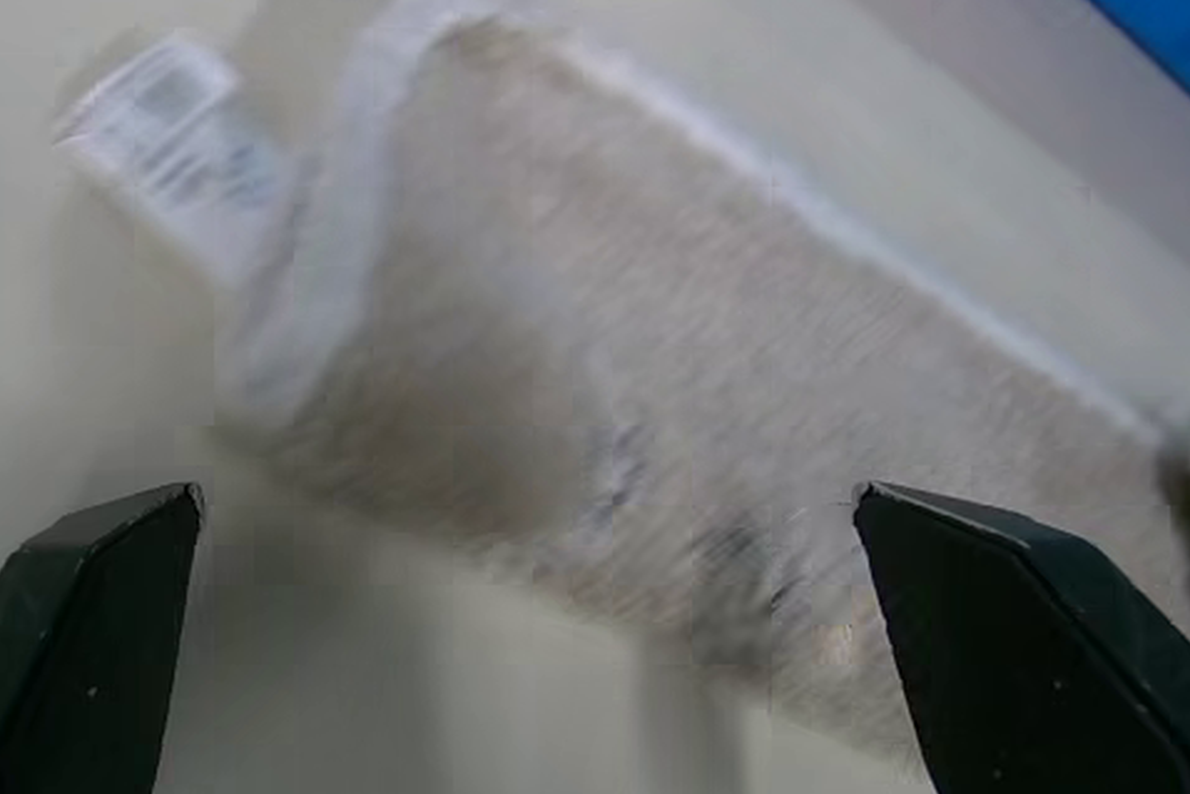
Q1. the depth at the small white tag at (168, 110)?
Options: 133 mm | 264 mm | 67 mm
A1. 133 mm

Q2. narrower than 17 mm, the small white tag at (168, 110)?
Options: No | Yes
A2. No

